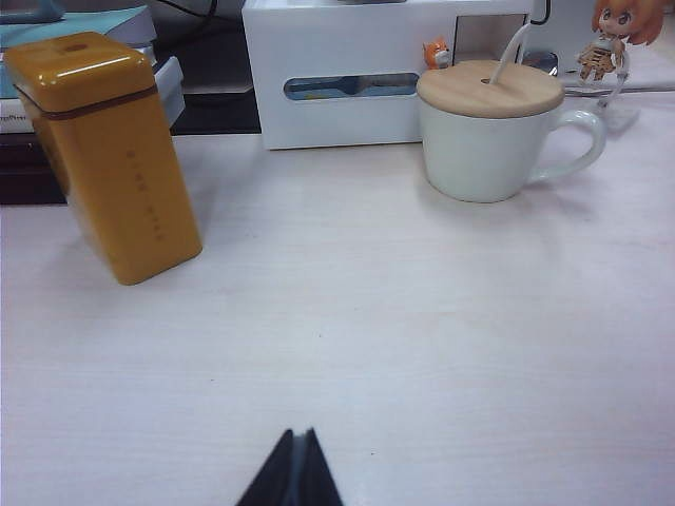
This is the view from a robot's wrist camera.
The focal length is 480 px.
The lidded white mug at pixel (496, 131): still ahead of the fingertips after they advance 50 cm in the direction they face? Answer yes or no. no
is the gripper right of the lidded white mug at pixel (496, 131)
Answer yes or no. no
